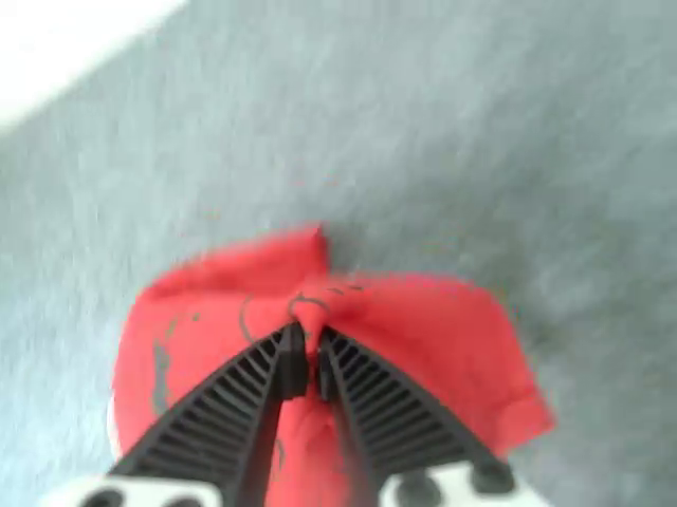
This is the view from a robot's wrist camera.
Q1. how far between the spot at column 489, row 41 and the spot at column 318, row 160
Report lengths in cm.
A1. ~13.3 cm.

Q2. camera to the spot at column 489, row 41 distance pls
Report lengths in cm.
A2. ~30.4 cm.

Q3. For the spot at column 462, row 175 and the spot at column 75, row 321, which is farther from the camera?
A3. The spot at column 75, row 321.

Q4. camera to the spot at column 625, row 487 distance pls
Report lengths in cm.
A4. ~24.1 cm.

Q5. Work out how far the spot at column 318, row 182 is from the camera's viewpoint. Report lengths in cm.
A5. ~33.1 cm.

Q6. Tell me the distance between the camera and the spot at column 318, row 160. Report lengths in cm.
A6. ~33.4 cm.

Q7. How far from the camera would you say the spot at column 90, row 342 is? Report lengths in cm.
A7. ~37.9 cm.

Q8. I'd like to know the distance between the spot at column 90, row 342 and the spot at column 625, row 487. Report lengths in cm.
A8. ~37.1 cm.

